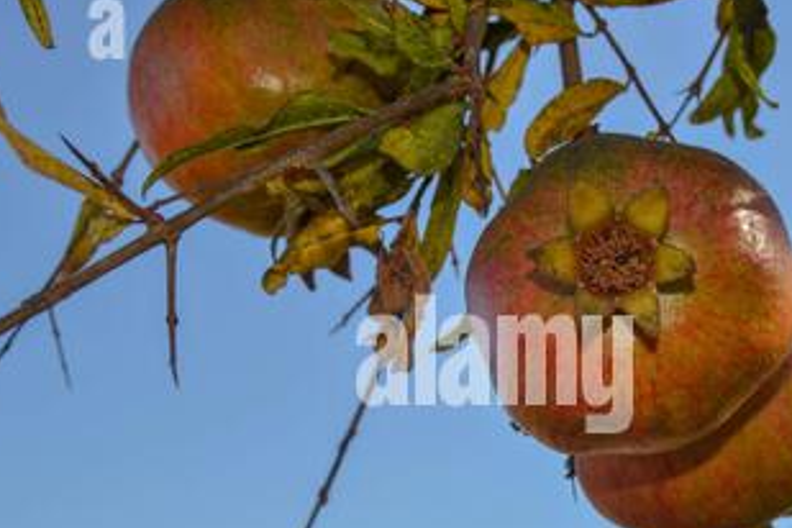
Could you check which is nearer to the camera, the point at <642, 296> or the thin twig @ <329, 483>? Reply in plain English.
Comparing the point at <642, 296> and the thin twig @ <329, 483>, the smaller distance from the camera belongs to the point at <642, 296>.
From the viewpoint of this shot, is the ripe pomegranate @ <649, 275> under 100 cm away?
Yes.
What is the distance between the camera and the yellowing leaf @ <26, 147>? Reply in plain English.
The yellowing leaf @ <26, 147> appears at a camera distance of 61.6 cm.
